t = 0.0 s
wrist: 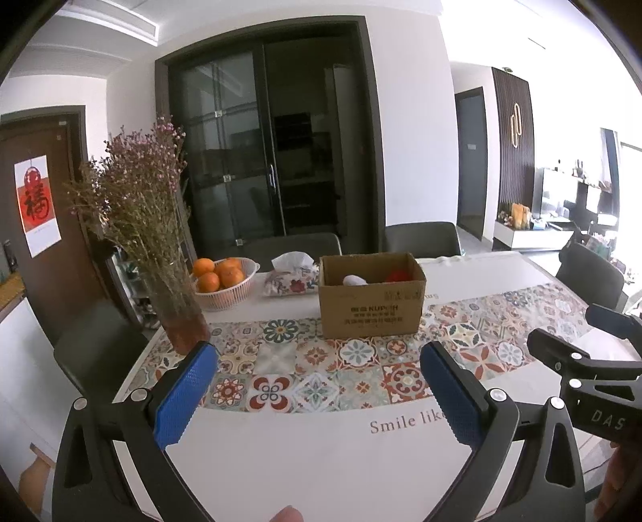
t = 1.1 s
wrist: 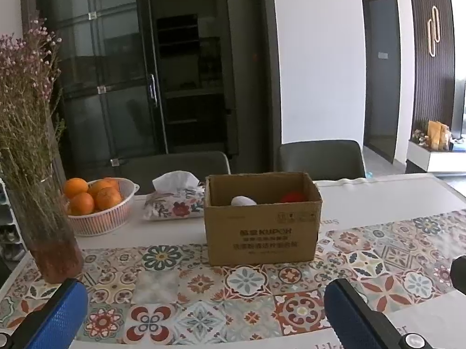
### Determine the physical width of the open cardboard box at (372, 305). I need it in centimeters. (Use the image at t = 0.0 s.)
Best guess: 23.2 cm.

